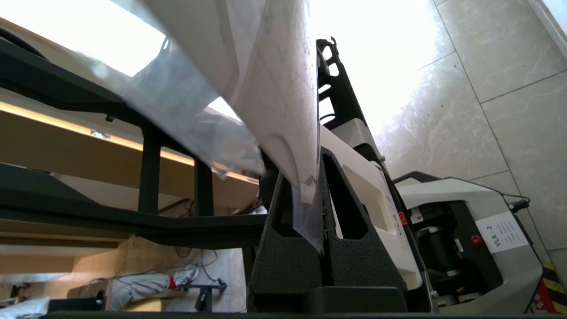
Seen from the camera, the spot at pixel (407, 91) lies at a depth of 1.387 m.
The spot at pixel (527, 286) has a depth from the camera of 0.801 m.
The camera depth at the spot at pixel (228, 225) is 0.188 m.
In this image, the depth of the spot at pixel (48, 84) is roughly 0.158 m.
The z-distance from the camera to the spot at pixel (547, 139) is 0.989 m.
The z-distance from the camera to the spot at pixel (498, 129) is 1.096 m.
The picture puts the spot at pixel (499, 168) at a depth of 1.060 m.
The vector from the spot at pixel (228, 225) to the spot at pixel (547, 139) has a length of 1.252 m.
